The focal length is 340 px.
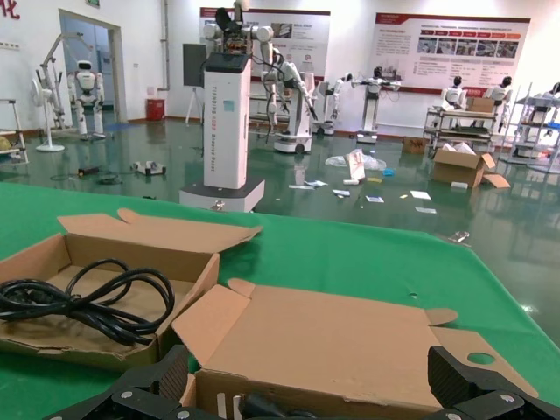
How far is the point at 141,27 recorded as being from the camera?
6.42 metres

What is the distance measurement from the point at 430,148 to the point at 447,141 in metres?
0.28

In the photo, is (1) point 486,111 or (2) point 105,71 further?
(2) point 105,71

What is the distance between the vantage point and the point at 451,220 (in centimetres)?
321.0

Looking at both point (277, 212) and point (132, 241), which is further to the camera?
point (277, 212)

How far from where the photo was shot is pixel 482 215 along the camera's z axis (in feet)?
11.09

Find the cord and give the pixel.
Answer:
(83, 301)

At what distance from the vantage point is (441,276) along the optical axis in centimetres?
57.8

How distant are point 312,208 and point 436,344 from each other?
2.85 m

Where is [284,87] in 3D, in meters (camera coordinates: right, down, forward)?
(0.046, -1.969, 5.429)

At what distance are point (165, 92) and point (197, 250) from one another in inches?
295.25

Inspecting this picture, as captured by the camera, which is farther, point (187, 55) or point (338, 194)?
point (187, 55)

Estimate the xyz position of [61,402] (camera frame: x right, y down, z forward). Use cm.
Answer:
(-20.0, 17.3, 30.8)

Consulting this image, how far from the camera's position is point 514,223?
10.586ft

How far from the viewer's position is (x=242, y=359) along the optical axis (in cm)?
31.1

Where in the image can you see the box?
[180,287]

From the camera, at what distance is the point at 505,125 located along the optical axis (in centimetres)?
587.3

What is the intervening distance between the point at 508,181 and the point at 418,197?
6.560 ft

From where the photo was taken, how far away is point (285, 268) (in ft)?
1.87
